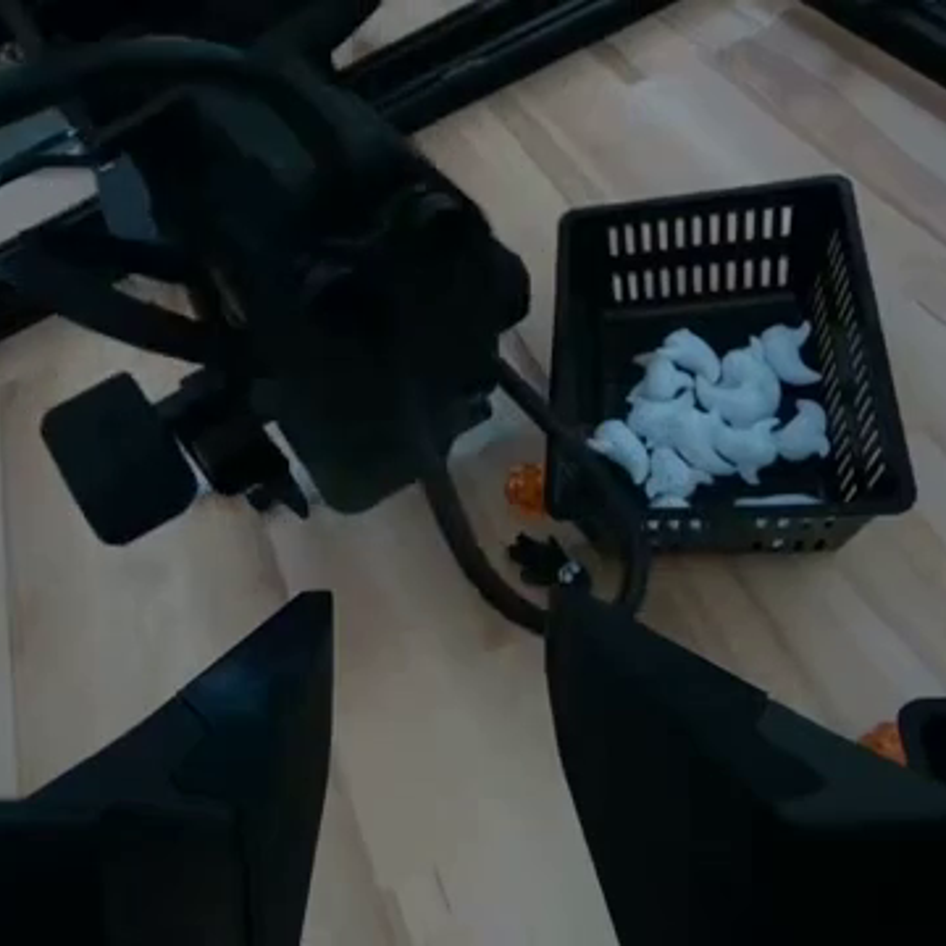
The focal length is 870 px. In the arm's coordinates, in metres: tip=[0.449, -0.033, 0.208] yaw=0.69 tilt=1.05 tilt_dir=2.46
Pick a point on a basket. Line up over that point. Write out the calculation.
Basket: at (723, 264)
Spot straight below the gripper: (605, 929)
Gap right in the picture ~ 0.095 m
Gap up in the picture ~ 0.249 m
Picture right, in the arm's axes = (cos(yaw), sin(yaw)) = (cos(0.69), sin(0.69)) = (0.771, 0.637)
Picture up, in the arm's axes = (-sin(yaw), cos(yaw)) = (-0.637, 0.771)
Move = gap right * picture right + gap up * picture up = 0.095 * (0.771, 0.637) + 0.249 * (-0.637, 0.771) = (-0.085, 0.252) m
New position = tip + move = (0.449, -0.033) + (-0.085, 0.252) = (0.364, 0.219) m
Distance to move = sqrt((-0.085)**2 + 0.252**2) = 0.266 m
Already lined up (within 0.02 m)? 0.266 >= 0.02, so no
